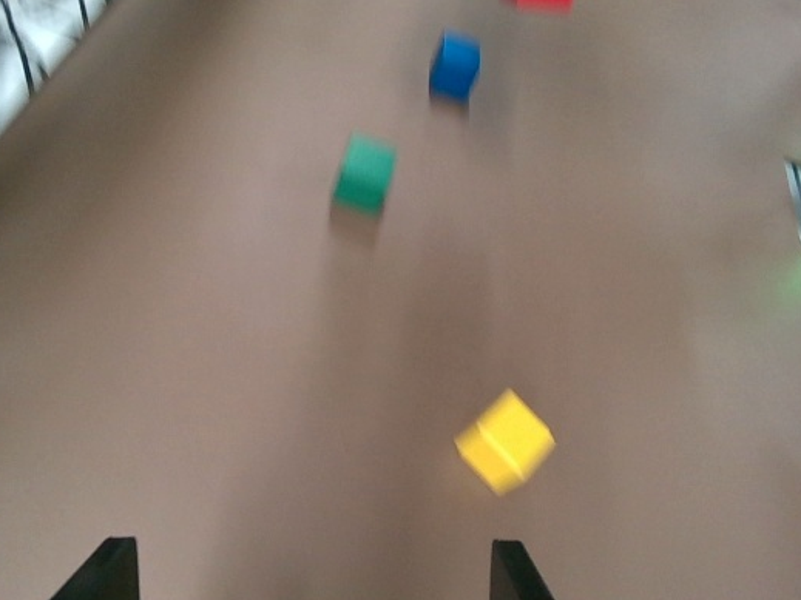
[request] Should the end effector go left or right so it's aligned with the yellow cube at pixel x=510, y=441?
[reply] right
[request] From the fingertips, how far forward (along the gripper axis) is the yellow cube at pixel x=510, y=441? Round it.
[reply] ~0.33 m
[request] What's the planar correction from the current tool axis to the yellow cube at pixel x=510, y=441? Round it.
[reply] right by 0.14 m; down by 0.06 m
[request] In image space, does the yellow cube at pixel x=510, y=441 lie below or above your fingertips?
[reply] above
